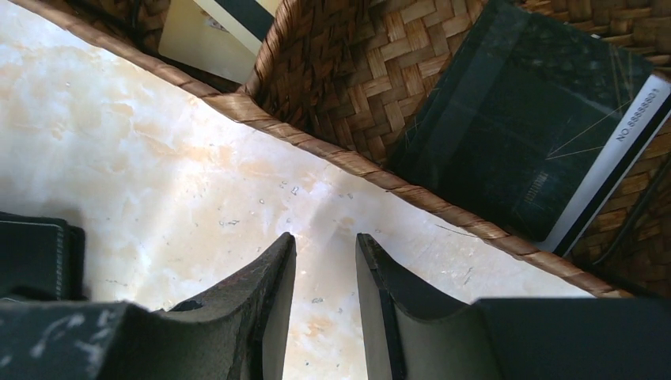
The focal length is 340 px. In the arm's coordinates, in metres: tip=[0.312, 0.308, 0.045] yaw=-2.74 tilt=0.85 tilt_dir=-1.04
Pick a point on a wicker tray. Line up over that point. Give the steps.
Wicker tray: at (353, 59)
Where the gripper would land: (335, 230)
Gap right in the picture: about 0.010 m
Gap up in the picture: about 0.084 m
Picture right, in the arm's axes = (cos(yaw), sin(yaw)) = (cos(-2.74), sin(-2.74)) = (-0.920, -0.391)
Picture up, in the arm's axes = (-sin(yaw), cos(yaw)) = (0.391, -0.920)
Move = gap right * picture right + gap up * picture up = 0.010 * (-0.920, -0.391) + 0.084 * (0.391, -0.920) = (0.024, -0.081) m
Target = tip + move = (0.312, 0.308) + (0.024, -0.081) = (0.336, 0.227) m
Distance to move = sqrt(0.024^2 + (-0.081)^2) = 0.084 m
Lined up before moving (within 0.02 m)? 0.084 >= 0.02, so no
